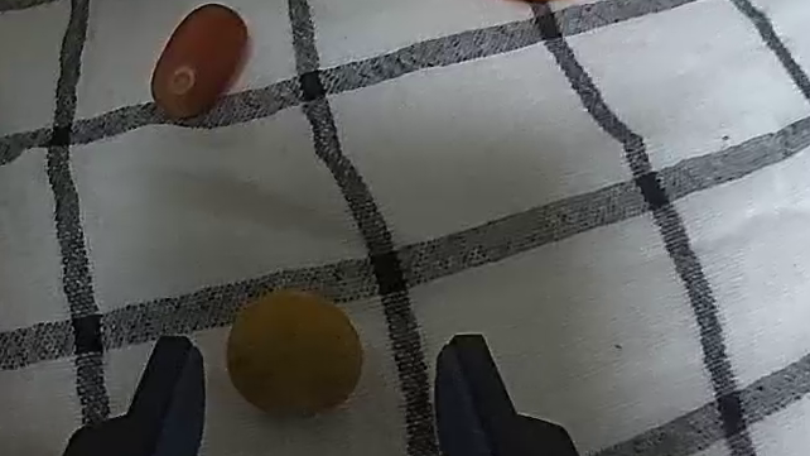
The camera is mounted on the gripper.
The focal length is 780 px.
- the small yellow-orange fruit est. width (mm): 23
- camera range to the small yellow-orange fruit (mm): 126
